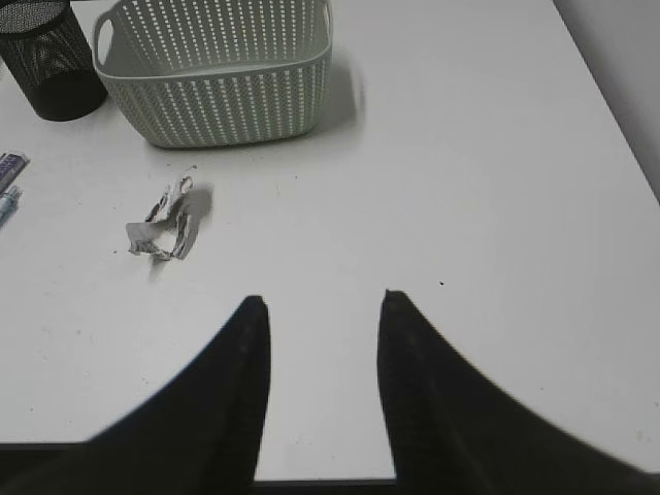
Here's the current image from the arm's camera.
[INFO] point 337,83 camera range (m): 0.54
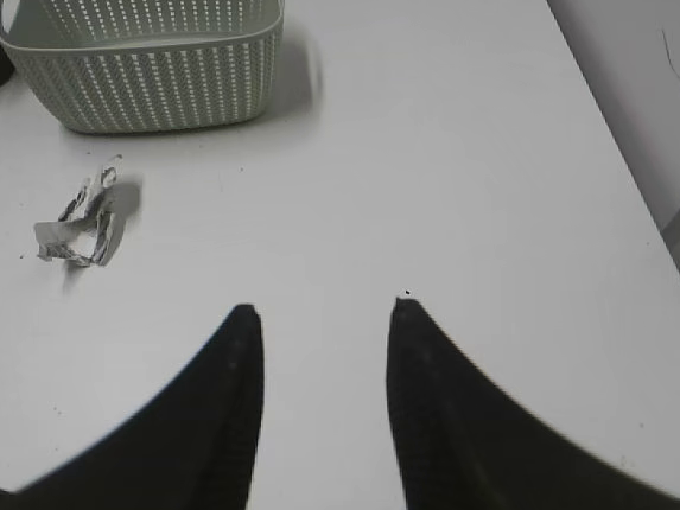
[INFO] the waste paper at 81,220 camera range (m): 0.40
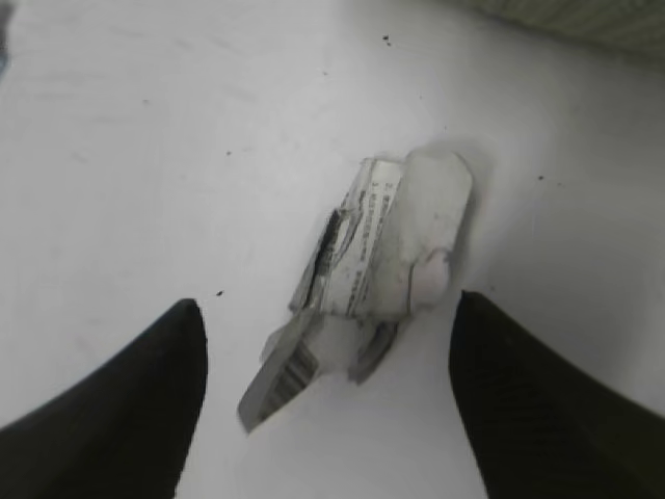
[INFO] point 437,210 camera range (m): 0.17
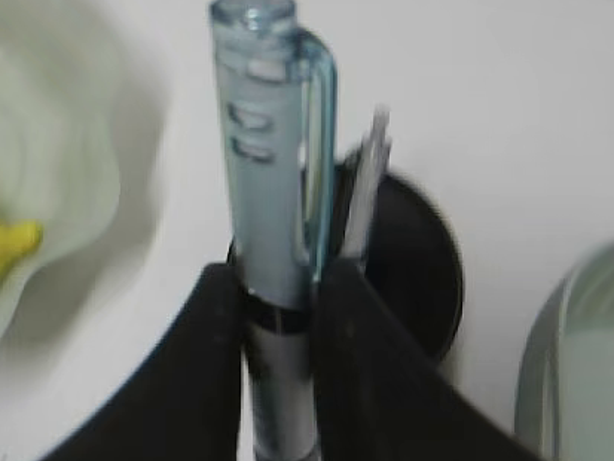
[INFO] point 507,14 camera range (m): 0.39
